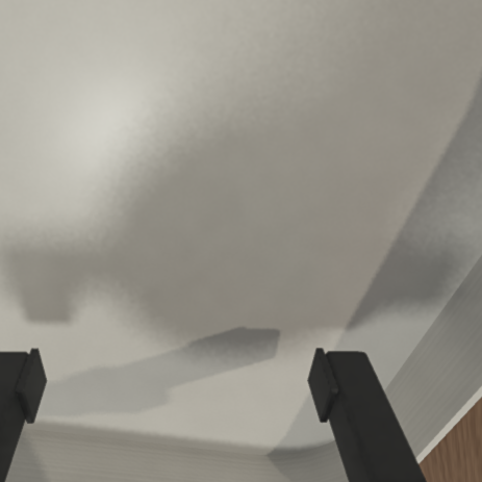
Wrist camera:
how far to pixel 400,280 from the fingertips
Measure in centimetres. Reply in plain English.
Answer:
Pixel 400,280 is located 7.1 centimetres from the end effector's fingertips.
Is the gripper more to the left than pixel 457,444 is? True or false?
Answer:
True
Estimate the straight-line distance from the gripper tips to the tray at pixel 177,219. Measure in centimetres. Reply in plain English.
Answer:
Measured from the fingertips, the tray at pixel 177,219 is 4.3 centimetres away.
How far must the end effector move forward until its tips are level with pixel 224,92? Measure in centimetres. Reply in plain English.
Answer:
The forward offset of pixel 224,92 from the gripper's fingertips along the tool axis is 1.7 centimetres.
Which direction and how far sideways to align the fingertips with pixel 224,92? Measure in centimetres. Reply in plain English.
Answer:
In the left-right direction, pixel 224,92 is displaced from the claw by 1.1 centimetres right.
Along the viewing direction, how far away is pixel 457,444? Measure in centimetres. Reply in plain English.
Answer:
The image puts pixel 457,444 at a depth of 17.8 centimetres.
